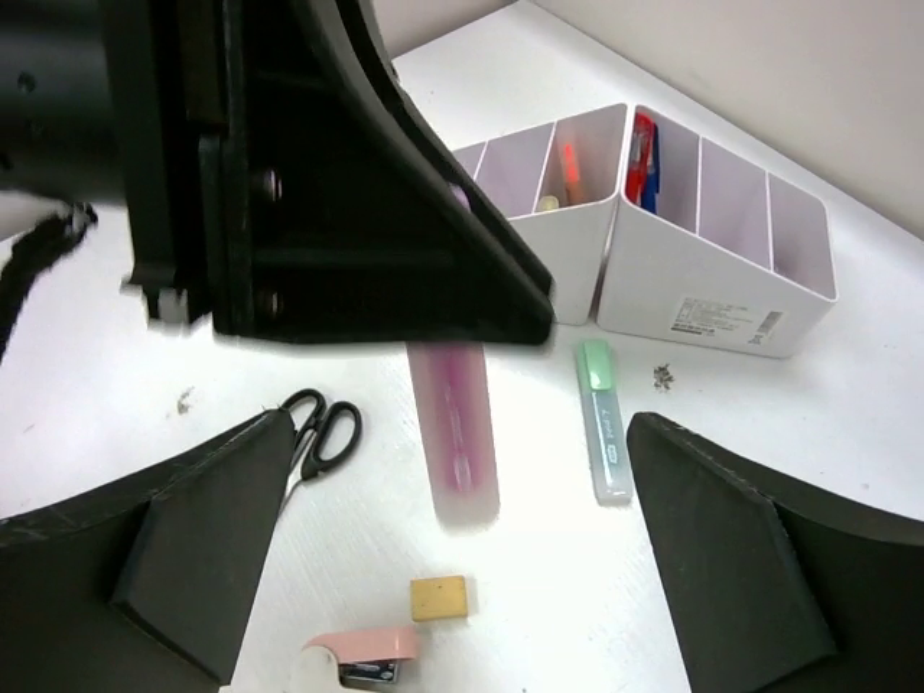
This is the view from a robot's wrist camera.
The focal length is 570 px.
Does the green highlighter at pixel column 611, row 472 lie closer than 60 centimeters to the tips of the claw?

Yep.

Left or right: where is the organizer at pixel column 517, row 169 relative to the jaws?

Right.

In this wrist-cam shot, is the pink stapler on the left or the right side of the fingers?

Left.

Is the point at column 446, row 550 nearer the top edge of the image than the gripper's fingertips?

Nope.

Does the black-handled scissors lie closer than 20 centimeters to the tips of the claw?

Nope.

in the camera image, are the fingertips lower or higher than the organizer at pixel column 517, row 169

Lower.

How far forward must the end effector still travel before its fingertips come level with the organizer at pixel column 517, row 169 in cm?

28.2 centimeters.

